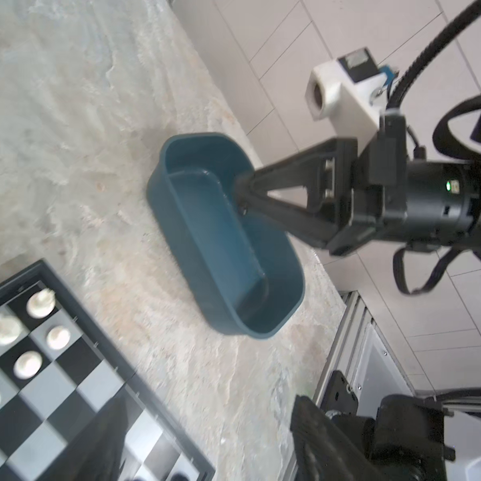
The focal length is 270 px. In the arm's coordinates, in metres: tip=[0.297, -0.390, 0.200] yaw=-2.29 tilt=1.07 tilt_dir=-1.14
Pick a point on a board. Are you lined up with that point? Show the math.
Board: at (10, 446)
Going straight down, the gripper lands at: (80, 408)
Gap right in the image ~ -0.041 m
Gap up in the image ~ -0.021 m
Image right, in the arm's axes = (cos(yaw), sin(yaw)) = (cos(-2.29), sin(-2.29)) = (-0.659, -0.752)
Image up, in the arm's axes = (-sin(yaw), cos(yaw)) = (0.752, -0.659)
Move = gap right * image right + gap up * image up = -0.041 * (-0.659, -0.752) + (-0.021) * (0.752, -0.659) = (0.011, 0.045) m
New position = tip + move = (0.297, -0.390) + (0.011, 0.045) = (0.308, -0.345) m
Length of the move = sqrt(0.011**2 + 0.045**2) = 0.046 m
Lined up (within 0.02 m)? 0.046 >= 0.02, so no
